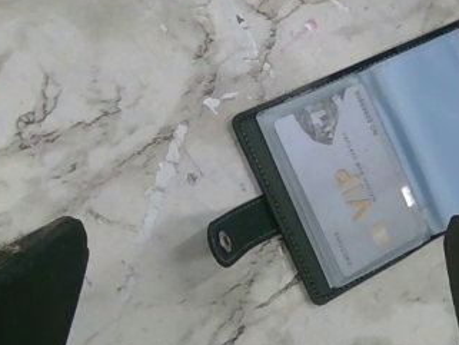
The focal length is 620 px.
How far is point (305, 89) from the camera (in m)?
0.32
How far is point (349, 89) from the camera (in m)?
0.32
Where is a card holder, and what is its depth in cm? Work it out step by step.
Pixel: (388, 151)
Opposite edges: (318, 82), (397, 260)
Size in pixels = √((397 - 318)² + (260 - 82)²) = 195 px
Actual size ≈ 10.0 cm
Depth = focal length · actual size / size in pixels = 620 · 10.0 / 195 = 31.8 cm
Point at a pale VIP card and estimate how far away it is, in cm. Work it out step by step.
Pixel: (332, 138)
Opposite edges: (316, 102), (386, 257)
Size in pixels = √((386 - 316)² + (257 - 102)²) = 170 px
Actual size ≈ 8.7 cm
Depth = focal length · actual size / size in pixels = 620 · 8.7 / 170 = 31.7 cm
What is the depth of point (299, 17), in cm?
32.8
